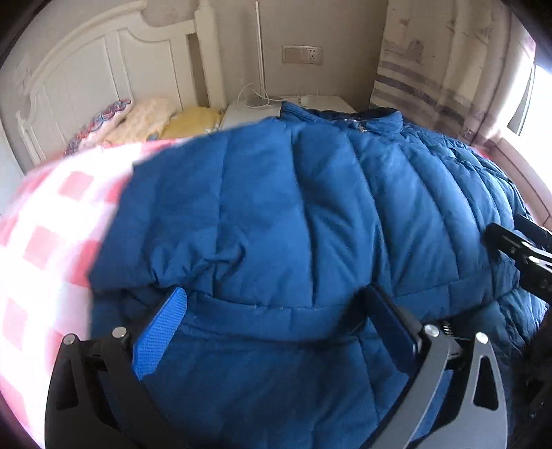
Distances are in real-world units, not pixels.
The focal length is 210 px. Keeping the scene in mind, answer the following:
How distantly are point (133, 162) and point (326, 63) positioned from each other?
922mm

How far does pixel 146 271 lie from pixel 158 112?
860 mm

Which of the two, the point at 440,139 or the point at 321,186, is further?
the point at 440,139

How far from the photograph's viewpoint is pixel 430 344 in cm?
5.5

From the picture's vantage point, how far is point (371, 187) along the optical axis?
0.138m

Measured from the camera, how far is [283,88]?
2.714 ft

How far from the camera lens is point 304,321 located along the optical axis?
96 mm

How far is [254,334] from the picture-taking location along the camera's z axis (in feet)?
0.317

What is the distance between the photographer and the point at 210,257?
0.105 metres

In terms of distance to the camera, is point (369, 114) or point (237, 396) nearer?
point (237, 396)

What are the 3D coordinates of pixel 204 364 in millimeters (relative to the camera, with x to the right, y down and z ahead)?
(-39, 75, 95)

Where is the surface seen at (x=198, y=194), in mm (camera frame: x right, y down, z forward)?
(-49, -21, 132)

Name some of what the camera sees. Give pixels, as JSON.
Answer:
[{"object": "pink-and-white checked sheet", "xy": [52, 242]}]

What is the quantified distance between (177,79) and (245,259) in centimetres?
98.7

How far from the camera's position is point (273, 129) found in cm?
17.7

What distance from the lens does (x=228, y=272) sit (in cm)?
10.4

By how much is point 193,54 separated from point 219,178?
906 millimetres

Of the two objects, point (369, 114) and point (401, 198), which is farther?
point (369, 114)
